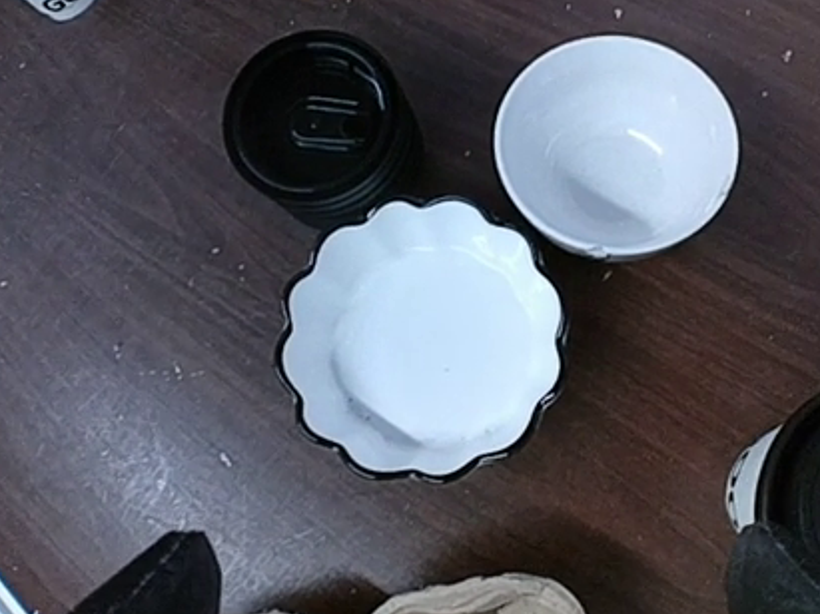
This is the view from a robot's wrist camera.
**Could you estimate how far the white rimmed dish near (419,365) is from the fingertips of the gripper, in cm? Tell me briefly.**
About 25.1 cm.

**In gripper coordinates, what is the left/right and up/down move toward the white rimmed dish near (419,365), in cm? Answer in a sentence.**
The gripper should go 2.4 cm left and 12.0 cm down.

